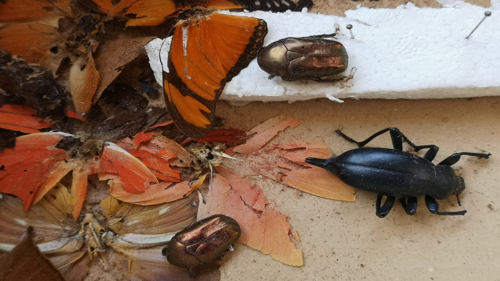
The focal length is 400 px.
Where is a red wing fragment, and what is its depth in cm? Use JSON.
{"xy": [248, 217], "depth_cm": 9.9}
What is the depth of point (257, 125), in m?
0.109
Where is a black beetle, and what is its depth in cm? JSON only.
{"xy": [397, 172], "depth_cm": 9.3}
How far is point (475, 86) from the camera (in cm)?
9.6
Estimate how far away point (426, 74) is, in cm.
9.7
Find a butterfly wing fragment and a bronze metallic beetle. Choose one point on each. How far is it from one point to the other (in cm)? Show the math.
Butterfly wing fragment: pixel (207, 66), depth ≈ 10.2 cm
Bronze metallic beetle: pixel (305, 58), depth ≈ 9.5 cm
Difference across the image ≈ 2.4 cm
Depth difference = 10.2 − 9.5 = 0.7 cm
Distance = √(difference across the image² + depth difference²) = √(2.4² + 0.7²) = 2.5 cm
